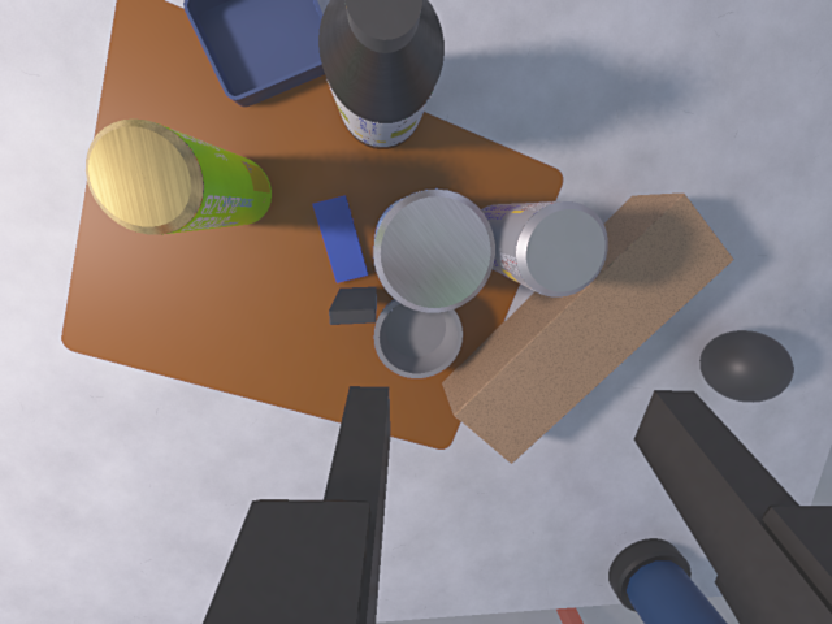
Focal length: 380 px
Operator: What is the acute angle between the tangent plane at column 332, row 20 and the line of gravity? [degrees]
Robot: 30
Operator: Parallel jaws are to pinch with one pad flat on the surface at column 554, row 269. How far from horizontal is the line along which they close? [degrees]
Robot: 90
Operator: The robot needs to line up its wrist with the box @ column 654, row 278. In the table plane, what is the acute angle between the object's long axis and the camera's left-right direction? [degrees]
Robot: 46
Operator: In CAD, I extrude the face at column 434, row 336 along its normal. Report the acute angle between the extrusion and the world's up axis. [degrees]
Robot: 1
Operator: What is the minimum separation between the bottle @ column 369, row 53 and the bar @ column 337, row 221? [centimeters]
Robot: 4
